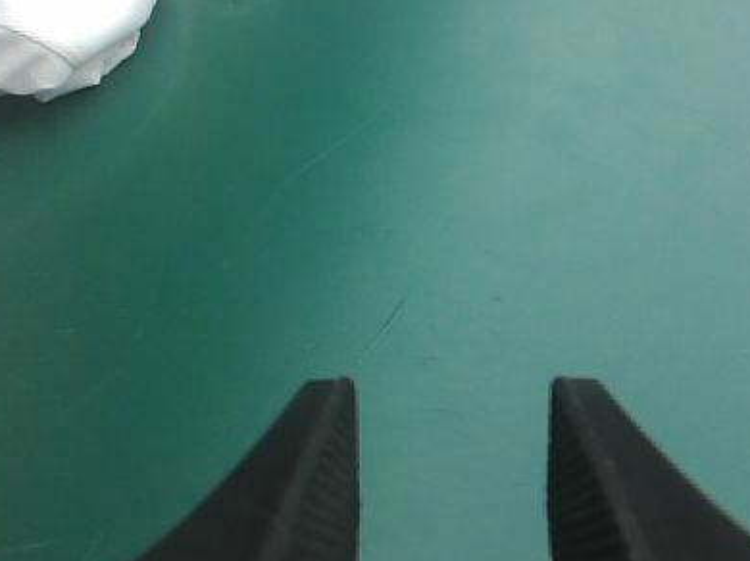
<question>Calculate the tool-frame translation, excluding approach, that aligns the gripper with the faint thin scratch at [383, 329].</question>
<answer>left by 2.1 centimeters, down by 9.1 centimeters</answer>
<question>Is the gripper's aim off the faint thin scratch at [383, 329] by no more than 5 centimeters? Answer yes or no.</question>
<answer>no</answer>
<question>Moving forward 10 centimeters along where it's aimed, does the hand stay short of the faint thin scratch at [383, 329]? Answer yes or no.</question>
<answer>yes</answer>
